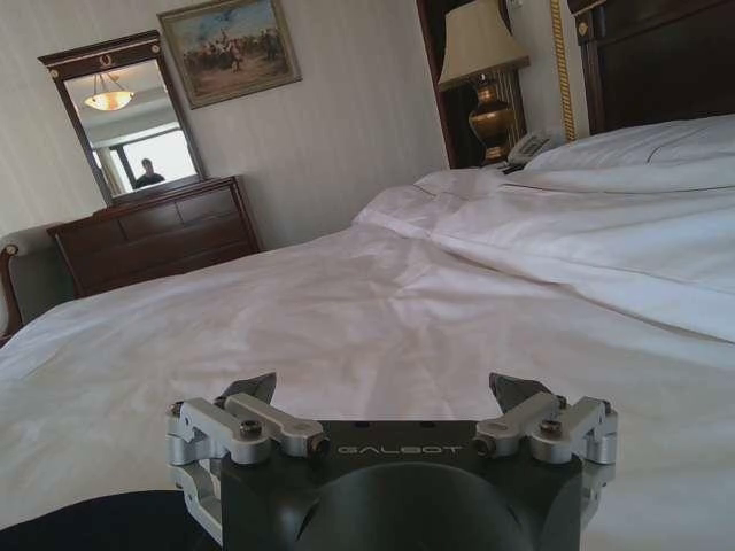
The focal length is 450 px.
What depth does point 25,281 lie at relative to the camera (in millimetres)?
2558

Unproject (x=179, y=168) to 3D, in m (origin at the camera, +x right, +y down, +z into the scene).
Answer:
(-1.268, -0.766, 3.113)

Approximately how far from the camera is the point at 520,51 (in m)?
1.984

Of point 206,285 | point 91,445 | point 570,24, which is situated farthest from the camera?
point 570,24

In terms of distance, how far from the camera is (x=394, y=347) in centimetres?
56.6

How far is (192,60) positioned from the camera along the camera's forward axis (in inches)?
117.42

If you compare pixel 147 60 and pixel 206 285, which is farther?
pixel 147 60

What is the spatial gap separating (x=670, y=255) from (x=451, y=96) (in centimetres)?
303.1

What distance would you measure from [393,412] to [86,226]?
285.1 centimetres

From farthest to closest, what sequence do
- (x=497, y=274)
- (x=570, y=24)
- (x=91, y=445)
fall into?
(x=570, y=24), (x=497, y=274), (x=91, y=445)

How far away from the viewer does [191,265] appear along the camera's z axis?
285.7 centimetres

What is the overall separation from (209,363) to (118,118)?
2947mm

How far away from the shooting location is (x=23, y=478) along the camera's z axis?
0.487 metres

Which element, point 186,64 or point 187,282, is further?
point 186,64

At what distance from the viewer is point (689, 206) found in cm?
47.4

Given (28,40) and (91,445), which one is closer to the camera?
(91,445)

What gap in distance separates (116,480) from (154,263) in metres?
2.600

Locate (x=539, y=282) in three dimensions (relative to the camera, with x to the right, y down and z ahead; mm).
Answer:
(242, 6, 615)

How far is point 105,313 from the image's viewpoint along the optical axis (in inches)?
43.87

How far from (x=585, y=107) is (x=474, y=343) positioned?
168.5 centimetres

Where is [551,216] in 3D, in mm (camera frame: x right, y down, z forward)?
(270, -88, 638)

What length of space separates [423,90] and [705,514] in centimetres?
343.1

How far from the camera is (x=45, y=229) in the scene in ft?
8.764
